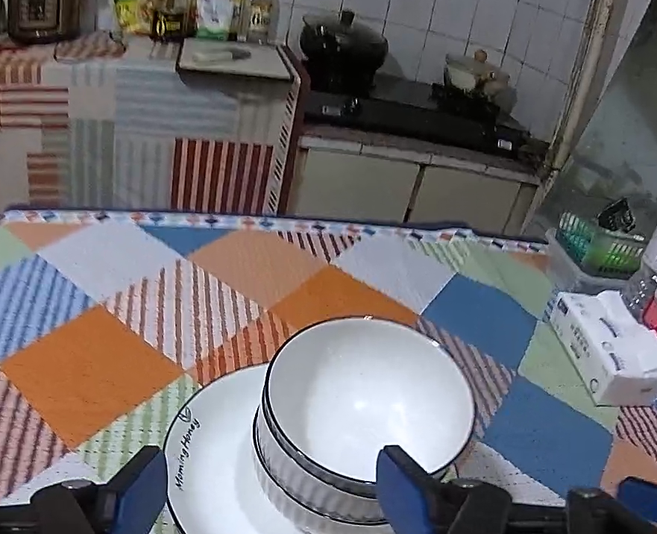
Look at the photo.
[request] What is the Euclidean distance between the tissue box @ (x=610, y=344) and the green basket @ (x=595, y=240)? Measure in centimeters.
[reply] Best guess: 15.8 cm.
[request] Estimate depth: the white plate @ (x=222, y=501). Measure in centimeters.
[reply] It's roughly 34.1 cm from the lens.
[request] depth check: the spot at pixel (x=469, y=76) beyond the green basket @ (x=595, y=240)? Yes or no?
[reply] yes
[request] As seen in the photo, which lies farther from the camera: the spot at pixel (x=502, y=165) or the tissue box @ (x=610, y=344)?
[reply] The spot at pixel (x=502, y=165), I'd say.
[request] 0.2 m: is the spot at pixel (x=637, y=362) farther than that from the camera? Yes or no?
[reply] yes
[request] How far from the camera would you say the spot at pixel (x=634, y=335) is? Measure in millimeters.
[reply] Roughly 567 mm from the viewpoint.
